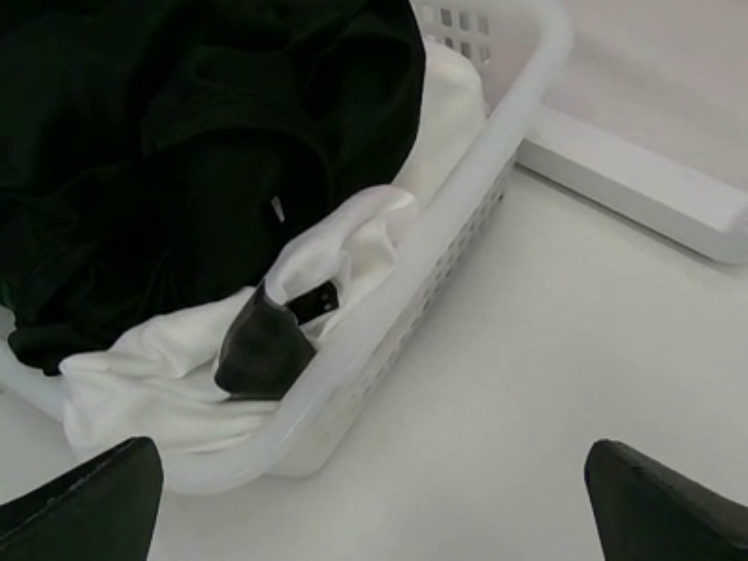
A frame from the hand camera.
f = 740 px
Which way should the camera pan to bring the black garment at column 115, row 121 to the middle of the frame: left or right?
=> Left.
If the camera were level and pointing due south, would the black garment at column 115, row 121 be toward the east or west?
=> East.
